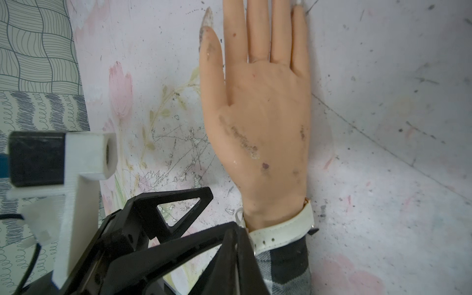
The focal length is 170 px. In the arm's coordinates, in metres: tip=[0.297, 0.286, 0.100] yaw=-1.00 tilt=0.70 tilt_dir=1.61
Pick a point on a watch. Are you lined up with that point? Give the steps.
Watch: at (283, 231)
Where the gripper would land, going straight down: (261, 212)
Error right in the image ≈ 0.014 m
Error up in the image ≈ -0.013 m
Image right, in the arm's axes = (cos(yaw), sin(yaw)) = (cos(-1.00), sin(-1.00)) = (0.540, -0.841)
Image up, in the arm's axes = (-sin(yaw), cos(yaw)) = (0.841, 0.540)
Move = error right * image right + error up * image up = 0.014 * (0.540, -0.841) + (-0.013) * (0.841, 0.540) = (-0.003, -0.019) m
Goal = tip + move = (0.297, 0.286) + (-0.003, -0.019) = (0.294, 0.267) m
Distance to move = sqrt((-0.003)^2 + (-0.019)^2) = 0.019 m
Lined up (within 0.02 m)? 0.019 < 0.02, so yes
